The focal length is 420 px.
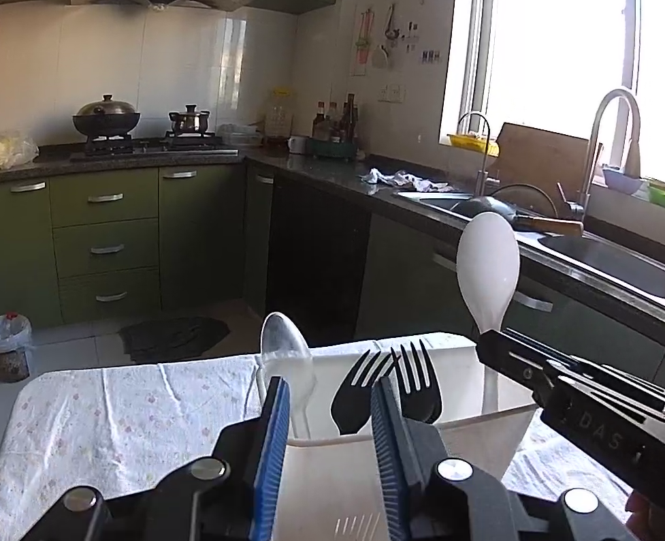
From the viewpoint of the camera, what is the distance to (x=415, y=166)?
1.71 metres

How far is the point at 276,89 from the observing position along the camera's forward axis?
7.305 feet

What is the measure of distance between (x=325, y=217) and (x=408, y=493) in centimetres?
125.9

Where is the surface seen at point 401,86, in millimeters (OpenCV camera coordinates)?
(302, -812, 1705)

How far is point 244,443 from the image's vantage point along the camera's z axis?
0.09 m

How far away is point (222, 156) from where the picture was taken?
1710 millimetres

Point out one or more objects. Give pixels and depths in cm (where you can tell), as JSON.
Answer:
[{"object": "cloth-covered table", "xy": [94, 422], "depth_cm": 33.5}, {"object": "clear plastic spoon", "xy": [288, 353]}]

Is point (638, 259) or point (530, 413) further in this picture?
point (638, 259)

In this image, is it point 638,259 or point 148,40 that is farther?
point 148,40

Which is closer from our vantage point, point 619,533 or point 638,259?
point 619,533

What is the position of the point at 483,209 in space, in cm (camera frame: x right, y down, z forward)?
(39.6, -16.2, 104.6)

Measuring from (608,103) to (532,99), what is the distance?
20.78 inches

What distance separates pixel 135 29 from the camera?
171.6 cm

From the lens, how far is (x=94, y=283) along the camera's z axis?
1.59 metres

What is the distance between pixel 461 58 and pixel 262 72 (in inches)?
46.92

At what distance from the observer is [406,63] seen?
5.440 feet

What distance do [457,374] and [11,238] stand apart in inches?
68.54

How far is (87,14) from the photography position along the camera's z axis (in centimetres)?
154.0
